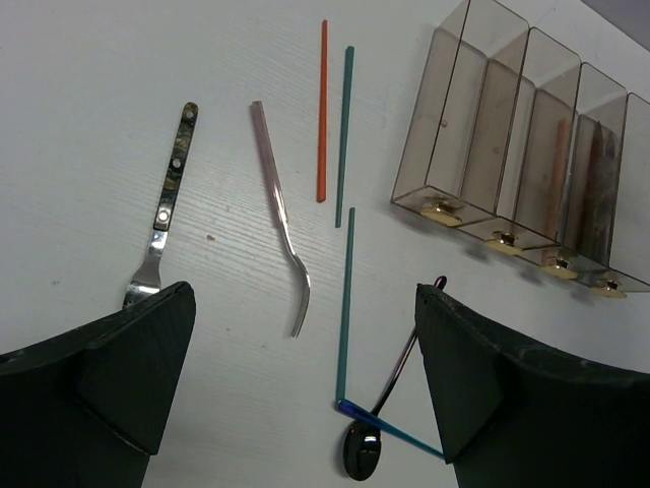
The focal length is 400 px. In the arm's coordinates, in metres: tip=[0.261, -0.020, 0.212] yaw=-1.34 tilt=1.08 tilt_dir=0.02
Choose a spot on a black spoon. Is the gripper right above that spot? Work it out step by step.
Black spoon: at (362, 446)
Going straight down, the gripper lands at: (222, 301)
Gap right in the image ≈ 0.123 m
Gap up in the image ≈ -0.125 m
Image right, in the arm's axes = (cos(yaw), sin(yaw)) = (cos(-1.34), sin(-1.34)) = (0.229, -0.973)
Image up, in the arm's axes = (-sin(yaw), cos(yaw)) = (0.973, 0.229)
Move = gap right × image right + gap up × image up = 0.123 × (0.229, -0.973) + (-0.125) × (0.973, 0.229) = (-0.093, -0.148) m
Target = tip + move = (0.261, -0.020) + (-0.093, -0.148) = (0.168, -0.168) m
Length of the move = √((-0.093)² + (-0.148)²) = 0.175 m
Lined up (within 0.02 m)? 0.175 ≥ 0.02, so no
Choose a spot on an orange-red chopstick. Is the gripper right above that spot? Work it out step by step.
Orange-red chopstick: at (321, 178)
Going straight down, the gripper lands at: (222, 301)
Gap right in the image ≈ 0.086 m
Gap up in the image ≈ 0.116 m
Image right, in the arm's axes = (cos(yaw), sin(yaw)) = (cos(-1.34), sin(-1.34)) = (0.229, -0.973)
Image up, in the arm's axes = (-sin(yaw), cos(yaw)) = (0.973, 0.229)
Move = gap right × image right + gap up × image up = 0.086 × (0.229, -0.973) + 0.116 × (0.973, 0.229) = (0.133, -0.057) m
Target = tip + move = (0.261, -0.020) + (0.133, -0.057) = (0.394, -0.077) m
Length of the move = √(0.133² + (-0.057)²) = 0.145 m
Lined up (within 0.02 m)? 0.145 ≥ 0.02, so no
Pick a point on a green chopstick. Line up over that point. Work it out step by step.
Green chopstick: at (350, 48)
Going straight down, the gripper lands at: (222, 301)
Gap right in the image ≈ 0.116 m
Gap up in the image ≈ 0.259 m
Image right, in the arm's axes = (cos(yaw), sin(yaw)) = (cos(-1.34), sin(-1.34)) = (0.229, -0.973)
Image up, in the arm's axes = (-sin(yaw), cos(yaw)) = (0.973, 0.229)
Move = gap right × image right + gap up × image up = 0.116 × (0.229, -0.973) + 0.259 × (0.973, 0.229) = (0.279, -0.054) m
Target = tip + move = (0.261, -0.020) + (0.279, -0.054) = (0.540, -0.074) m
Length of the move = √(0.279² + (-0.054)²) = 0.284 m
Lined up already (within 0.02 m)? 0.284 ≥ 0.02, so no
